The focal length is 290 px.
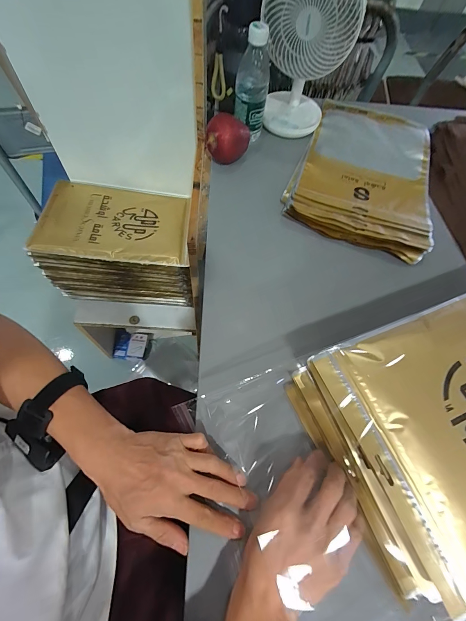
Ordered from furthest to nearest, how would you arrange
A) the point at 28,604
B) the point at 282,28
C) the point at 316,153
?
the point at 316,153
the point at 282,28
the point at 28,604

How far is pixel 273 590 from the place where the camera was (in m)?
0.250

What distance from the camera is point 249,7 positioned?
0.455 metres

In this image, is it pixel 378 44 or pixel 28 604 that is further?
pixel 378 44

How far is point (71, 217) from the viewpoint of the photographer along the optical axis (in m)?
0.665

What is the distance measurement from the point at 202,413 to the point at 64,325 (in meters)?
1.091

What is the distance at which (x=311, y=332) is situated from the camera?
0.426 metres

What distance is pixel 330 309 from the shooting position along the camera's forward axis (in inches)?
17.62

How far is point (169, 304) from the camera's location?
83.4 cm

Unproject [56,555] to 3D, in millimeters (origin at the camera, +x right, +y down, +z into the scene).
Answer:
(-179, 248, 288)

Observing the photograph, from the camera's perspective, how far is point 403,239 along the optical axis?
47.5 cm

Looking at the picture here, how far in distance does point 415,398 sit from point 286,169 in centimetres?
46.6

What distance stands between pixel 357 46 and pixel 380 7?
0.077 meters

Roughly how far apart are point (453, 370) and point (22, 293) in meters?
1.441

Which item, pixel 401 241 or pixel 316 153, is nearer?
pixel 401 241

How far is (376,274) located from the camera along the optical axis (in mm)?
472

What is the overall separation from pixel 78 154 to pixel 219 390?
89.4 cm

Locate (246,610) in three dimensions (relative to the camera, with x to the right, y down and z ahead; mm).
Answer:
(12, 259, 246)

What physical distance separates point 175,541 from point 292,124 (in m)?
0.719

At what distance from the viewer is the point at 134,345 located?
1.061 metres

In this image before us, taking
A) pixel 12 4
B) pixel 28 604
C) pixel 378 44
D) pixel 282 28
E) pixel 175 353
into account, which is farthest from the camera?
pixel 175 353

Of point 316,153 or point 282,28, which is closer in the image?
point 282,28

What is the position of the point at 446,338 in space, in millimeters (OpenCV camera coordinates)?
(246, 32, 328)
